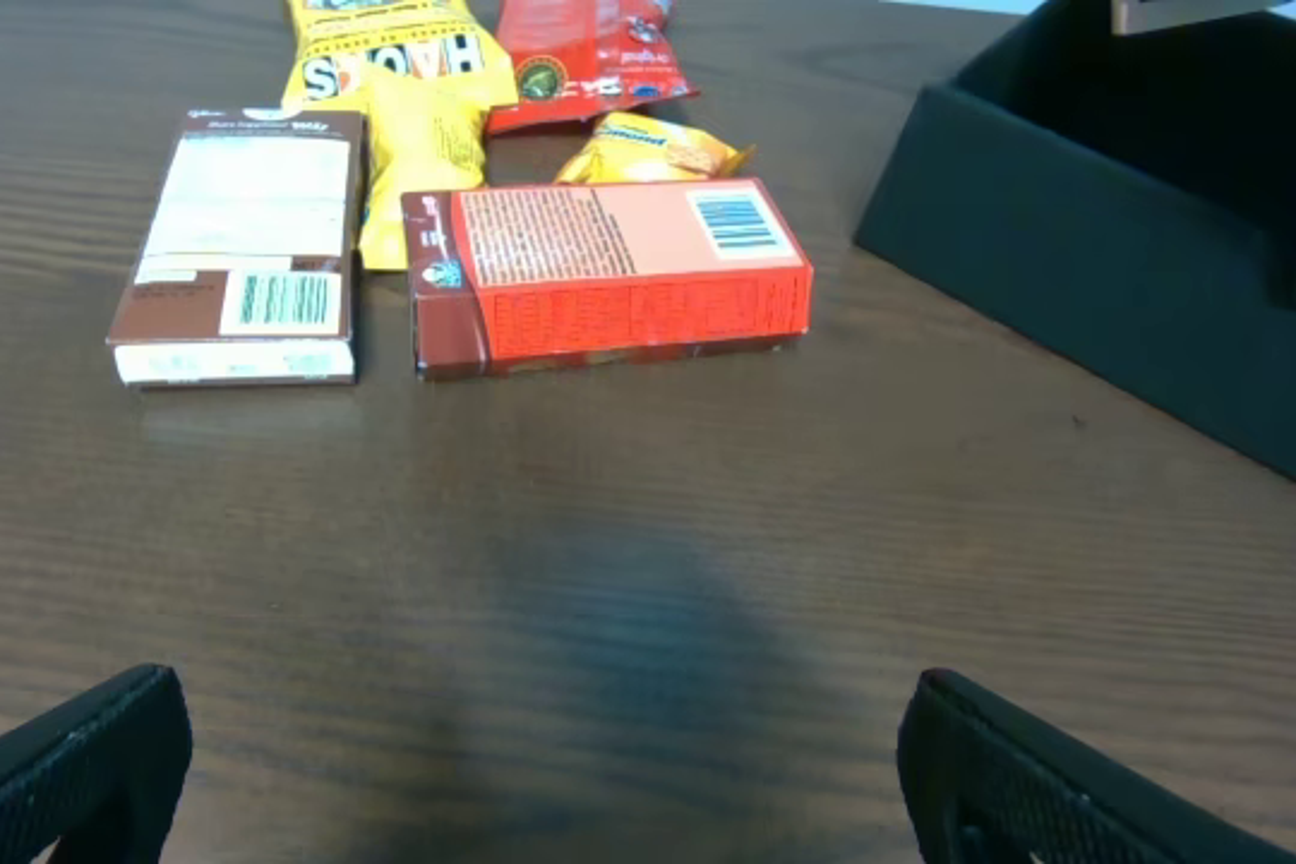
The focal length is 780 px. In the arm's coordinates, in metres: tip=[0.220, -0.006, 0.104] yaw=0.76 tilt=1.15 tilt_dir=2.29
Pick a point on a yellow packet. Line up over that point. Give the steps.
Yellow packet: pixel (418, 37)
Where the gripper would land: below the picture
Gap right in the picture ≈ -0.054 m
Gap up in the picture ≈ 0.359 m
Picture right, in the arm's axes = (cos(yaw), sin(yaw)) = (cos(0.76), sin(0.76)) = (0.725, 0.689)
Picture up, in the arm's axes = (-sin(yaw), cos(yaw)) = (-0.689, 0.725)
Move = gap right × picture right + gap up × picture up = -0.054 × (0.725, 0.689) + 0.359 × (-0.689, 0.725) = (-0.287, 0.223) m
New position = tip + move = (0.220, -0.006) + (-0.287, 0.223) = (-0.067, 0.217) m
Length of the move = √((-0.287)² + 0.223²) = 0.363 m
Lined up to begin with (within 0.02 m)? 0.363 ≥ 0.02, so no
